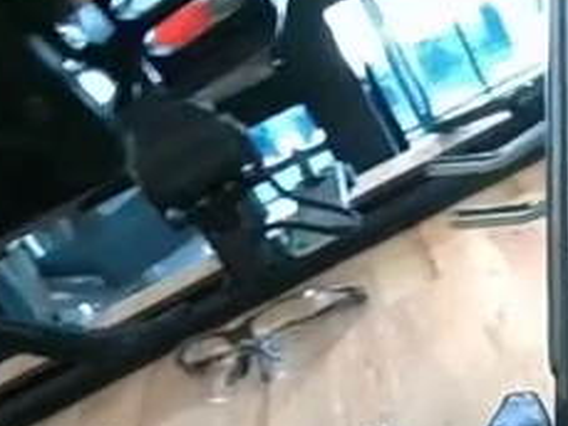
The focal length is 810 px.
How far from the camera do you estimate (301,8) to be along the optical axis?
0.982 metres

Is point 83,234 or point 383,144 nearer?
point 383,144

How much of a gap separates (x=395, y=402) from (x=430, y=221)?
8.96 inches

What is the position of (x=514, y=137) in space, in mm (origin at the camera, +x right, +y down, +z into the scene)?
(194, -66, 666)

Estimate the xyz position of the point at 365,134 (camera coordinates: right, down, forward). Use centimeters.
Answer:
(10.5, -9.7, 102.2)

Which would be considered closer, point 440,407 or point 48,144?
point 48,144

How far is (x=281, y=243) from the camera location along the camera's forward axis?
0.689 metres

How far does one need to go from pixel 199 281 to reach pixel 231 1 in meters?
0.603

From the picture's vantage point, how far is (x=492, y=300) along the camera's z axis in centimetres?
47.9

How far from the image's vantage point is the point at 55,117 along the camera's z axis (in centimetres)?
15.7

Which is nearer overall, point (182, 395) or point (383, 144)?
point (182, 395)

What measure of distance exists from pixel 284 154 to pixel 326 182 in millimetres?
236

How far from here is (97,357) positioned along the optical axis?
0.701 metres

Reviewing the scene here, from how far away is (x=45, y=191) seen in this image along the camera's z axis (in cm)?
16.0

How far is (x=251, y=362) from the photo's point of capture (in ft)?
1.916

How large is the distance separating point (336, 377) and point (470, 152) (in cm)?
27.2

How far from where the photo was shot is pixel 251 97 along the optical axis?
3.352ft

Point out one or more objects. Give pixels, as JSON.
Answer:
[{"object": "thin metal rod", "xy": [559, 142]}]
